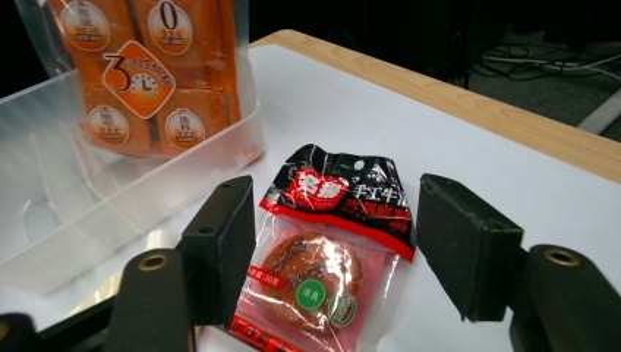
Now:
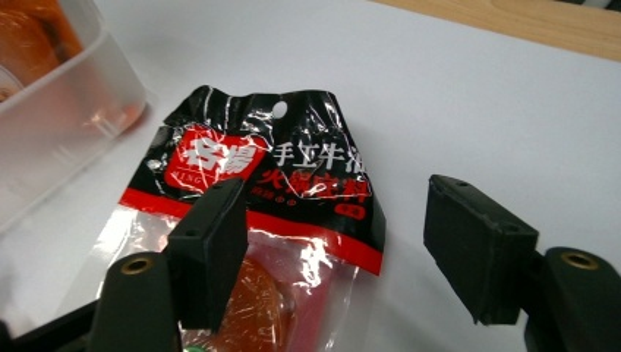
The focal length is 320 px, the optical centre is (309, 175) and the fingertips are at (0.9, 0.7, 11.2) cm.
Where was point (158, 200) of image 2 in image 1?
[281, 207]
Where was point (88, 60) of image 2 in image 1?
[245, 123]
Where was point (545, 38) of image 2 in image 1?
[532, 141]
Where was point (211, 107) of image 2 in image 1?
[315, 158]
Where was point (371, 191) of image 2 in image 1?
[410, 216]
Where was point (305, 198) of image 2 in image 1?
[372, 217]
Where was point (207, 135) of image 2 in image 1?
[312, 174]
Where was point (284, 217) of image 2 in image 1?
[360, 225]
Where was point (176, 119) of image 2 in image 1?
[293, 161]
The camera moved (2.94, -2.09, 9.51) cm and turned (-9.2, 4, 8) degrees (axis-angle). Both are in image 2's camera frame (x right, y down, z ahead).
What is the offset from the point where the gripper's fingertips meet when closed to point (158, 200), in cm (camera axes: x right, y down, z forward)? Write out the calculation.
Match in image 1: (281, 207)
Lens distortion: small
Without the rotation = (281, 207) rotated by (9.2, -4, -8) degrees = (260, 161)
Shift in x = 260 - 158 = 102 px
Pixels from centre = 260 - 309 = -49 px
Depth = (focal length * move right - pixels from centre * move ahead) / shift = (320 * 2.94 - (-49) * 9.51) / 102 = (940.8 - (-465.99)) / 102 = 1406.79 / 102 = 13.8 cm
Right of the camera = (x - centre x) * depth / focal length = (158 - 309) * 13.8 / 320 = -6.5 cm
Down from the camera = (y - centre y) * depth / focal length = (200 - 175) * 13.8 / 320 = 1.1 cm
From the fingertips = (right, down, depth) - fingertips = (-6.5, 1.1, 13.8) - (0.9, 0.7, 11.2) = (-7.4, 0.4, 2.6) cm
Would the fingertips close on that exact spot? no
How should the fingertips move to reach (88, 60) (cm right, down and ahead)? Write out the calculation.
Match in image 1: (245, 123)
Lens distortion: small
Without the rotation = (245, 123) rotated by (9.2, -4, -8) degrees = (208, 79)
Shift in x = 208 - 88 = 120 px
Pixels from centre = 208 - 309 = -101 px
Depth = (focal length * move right - pixels from centre * move ahead) / shift = (320 * 2.94 - (-101) * 9.51) / 120 = (940.8 - (-960.51)) / 120 = 1901.31 / 120 = 15.8 cm
Right of the camera ≈ -11.1 cm
Down from the camera ≈ -5.8 cm
From the fingertips = (right, down, depth) - fingertips = (-11.1, -5.8, 15.8) - (0.9, 0.7, 11.2) = (-12.0, -6.5, 4.6) cm
Would the fingertips close on that exact spot? no
